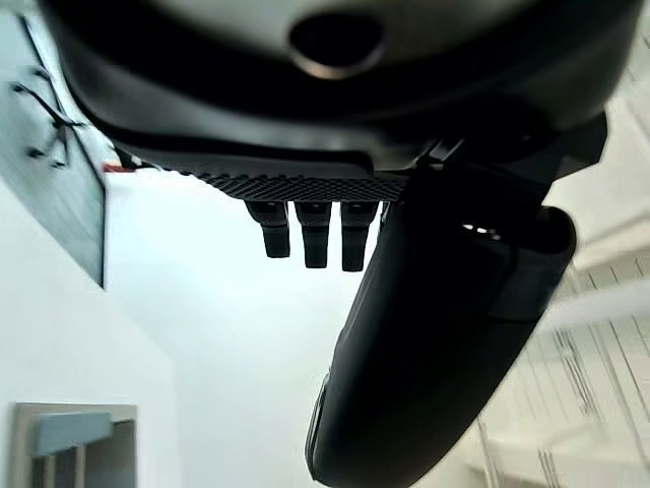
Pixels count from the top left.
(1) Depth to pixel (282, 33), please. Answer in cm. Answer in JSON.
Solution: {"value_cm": 4.5}
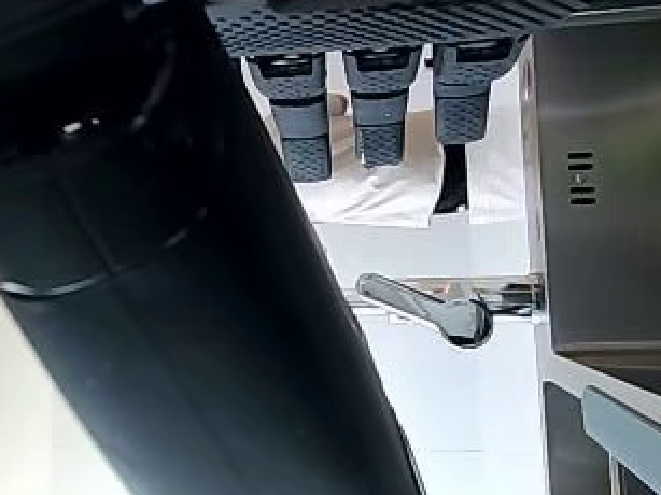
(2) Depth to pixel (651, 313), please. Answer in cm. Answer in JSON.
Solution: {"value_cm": 51.5}
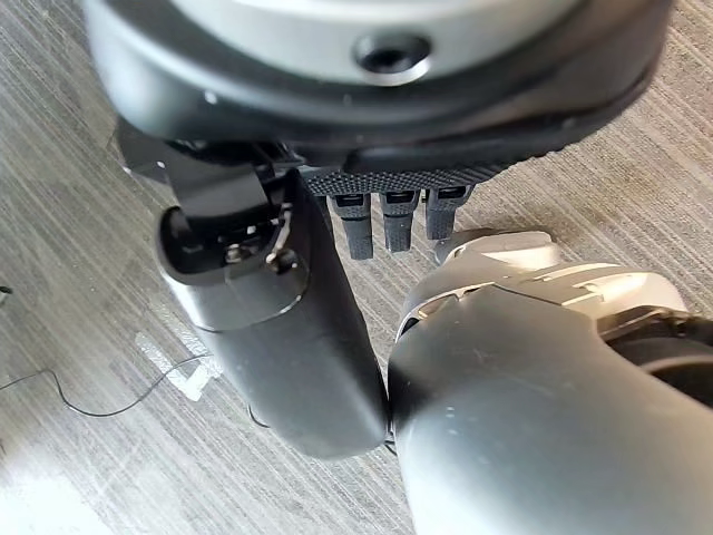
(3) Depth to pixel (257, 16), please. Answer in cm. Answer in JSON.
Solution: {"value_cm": 4.4}
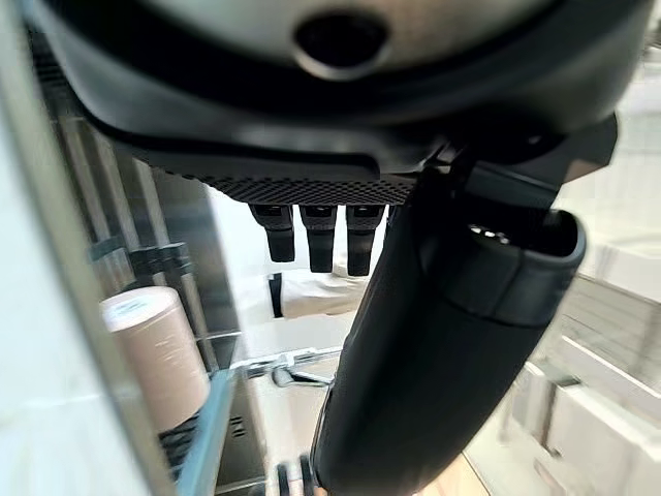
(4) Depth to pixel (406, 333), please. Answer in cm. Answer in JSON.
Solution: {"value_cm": 6.5}
